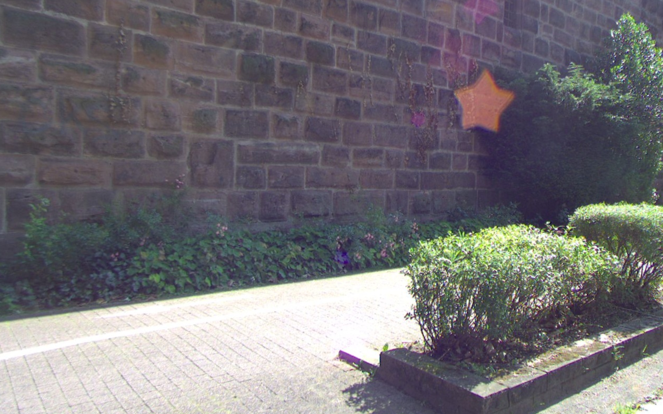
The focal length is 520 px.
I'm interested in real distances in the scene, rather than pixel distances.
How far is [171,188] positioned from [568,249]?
16.8 feet

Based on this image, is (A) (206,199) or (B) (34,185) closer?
(B) (34,185)

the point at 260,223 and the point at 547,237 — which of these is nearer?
the point at 547,237

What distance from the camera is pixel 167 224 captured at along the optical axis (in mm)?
7231

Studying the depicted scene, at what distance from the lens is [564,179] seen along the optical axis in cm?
1041

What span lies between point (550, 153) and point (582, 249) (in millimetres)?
7093

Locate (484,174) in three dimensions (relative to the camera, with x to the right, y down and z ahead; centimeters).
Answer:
(335, -68, 1113)

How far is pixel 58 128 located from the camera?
6383mm

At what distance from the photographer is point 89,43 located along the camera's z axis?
6505 mm

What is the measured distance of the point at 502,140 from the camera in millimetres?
10699

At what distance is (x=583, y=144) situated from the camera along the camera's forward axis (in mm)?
10863

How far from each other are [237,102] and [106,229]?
99.8 inches

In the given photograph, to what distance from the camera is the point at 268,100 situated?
7.96 m

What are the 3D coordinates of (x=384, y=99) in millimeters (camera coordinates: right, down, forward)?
(967, -1876, 9320)

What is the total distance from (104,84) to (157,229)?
1864 mm

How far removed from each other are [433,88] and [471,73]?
123cm

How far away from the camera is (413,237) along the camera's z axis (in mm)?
8219

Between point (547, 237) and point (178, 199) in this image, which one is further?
point (178, 199)

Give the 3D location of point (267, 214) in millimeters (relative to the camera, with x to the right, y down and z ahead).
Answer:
(-958, 96, 8075)

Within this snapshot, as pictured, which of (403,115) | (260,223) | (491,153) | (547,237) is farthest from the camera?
(491,153)

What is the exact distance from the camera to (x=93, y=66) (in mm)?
6528

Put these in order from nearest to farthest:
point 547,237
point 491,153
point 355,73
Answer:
point 547,237
point 355,73
point 491,153

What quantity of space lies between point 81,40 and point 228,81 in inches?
74.1
